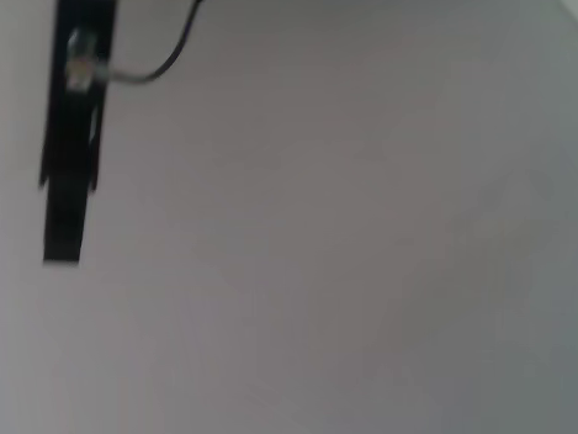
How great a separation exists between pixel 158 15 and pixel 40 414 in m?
0.31

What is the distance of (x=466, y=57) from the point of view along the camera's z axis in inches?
21.19

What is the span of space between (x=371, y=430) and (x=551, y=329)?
0.426 feet

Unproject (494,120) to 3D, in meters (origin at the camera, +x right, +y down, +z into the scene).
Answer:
(0.144, -0.068, 0.520)

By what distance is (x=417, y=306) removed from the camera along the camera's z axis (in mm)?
492

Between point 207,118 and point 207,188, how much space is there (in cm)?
5.5

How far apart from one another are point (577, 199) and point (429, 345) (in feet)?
0.46

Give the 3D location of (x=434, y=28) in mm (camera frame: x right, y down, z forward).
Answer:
(107, -139, 549)

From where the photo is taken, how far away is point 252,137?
0.55 metres

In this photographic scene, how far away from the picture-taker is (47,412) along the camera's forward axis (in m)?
0.53

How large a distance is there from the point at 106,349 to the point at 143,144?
0.15m

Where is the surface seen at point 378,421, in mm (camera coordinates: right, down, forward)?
(57, 129, 477)

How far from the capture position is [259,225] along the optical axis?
20.84 inches

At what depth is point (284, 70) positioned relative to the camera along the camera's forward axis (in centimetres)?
56.1

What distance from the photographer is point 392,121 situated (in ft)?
1.75

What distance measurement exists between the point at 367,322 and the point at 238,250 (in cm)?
10.4

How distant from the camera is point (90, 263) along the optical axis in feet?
1.80

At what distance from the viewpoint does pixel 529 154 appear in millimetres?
508
